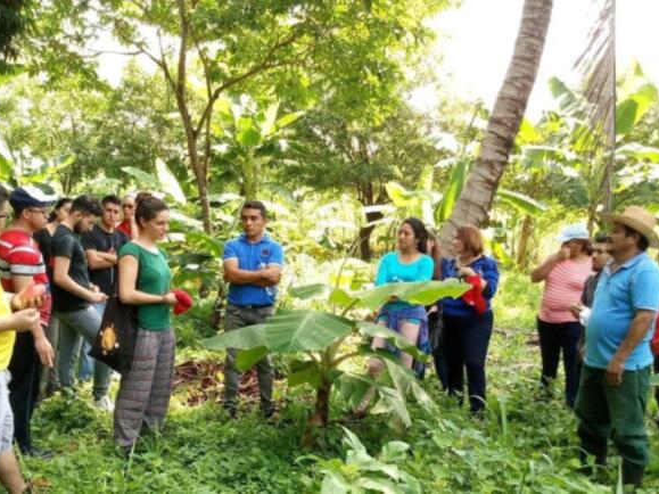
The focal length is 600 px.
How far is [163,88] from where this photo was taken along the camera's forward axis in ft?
47.5

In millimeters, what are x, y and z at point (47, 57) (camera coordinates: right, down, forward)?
(-2991, -2008, 6153)

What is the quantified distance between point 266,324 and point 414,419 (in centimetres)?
143

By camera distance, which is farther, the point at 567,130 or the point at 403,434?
the point at 567,130

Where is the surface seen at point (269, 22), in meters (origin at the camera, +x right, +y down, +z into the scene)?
(-0.60, -2.21, 5.82)

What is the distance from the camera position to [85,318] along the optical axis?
4.36 m

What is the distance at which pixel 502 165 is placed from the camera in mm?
4857

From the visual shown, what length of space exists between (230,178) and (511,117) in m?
5.94

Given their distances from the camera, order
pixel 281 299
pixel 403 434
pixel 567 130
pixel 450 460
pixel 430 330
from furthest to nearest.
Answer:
pixel 567 130 > pixel 281 299 > pixel 430 330 > pixel 403 434 > pixel 450 460

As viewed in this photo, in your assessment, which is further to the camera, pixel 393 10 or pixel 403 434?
pixel 393 10

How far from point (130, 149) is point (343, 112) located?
958cm

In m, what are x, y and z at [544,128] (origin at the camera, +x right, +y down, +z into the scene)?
(3.64, -2.02, 10.33)

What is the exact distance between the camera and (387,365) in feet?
12.2

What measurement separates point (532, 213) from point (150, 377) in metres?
5.67

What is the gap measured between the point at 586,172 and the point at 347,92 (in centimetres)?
504

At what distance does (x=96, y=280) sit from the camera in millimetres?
5156

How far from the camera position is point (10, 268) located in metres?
3.01

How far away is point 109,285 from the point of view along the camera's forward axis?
5.24 metres

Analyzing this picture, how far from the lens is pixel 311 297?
360 cm

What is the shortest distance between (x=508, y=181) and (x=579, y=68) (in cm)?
1213

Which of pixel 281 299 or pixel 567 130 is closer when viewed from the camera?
pixel 281 299

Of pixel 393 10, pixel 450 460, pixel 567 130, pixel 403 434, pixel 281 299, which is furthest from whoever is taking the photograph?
pixel 567 130

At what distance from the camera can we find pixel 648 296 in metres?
3.31
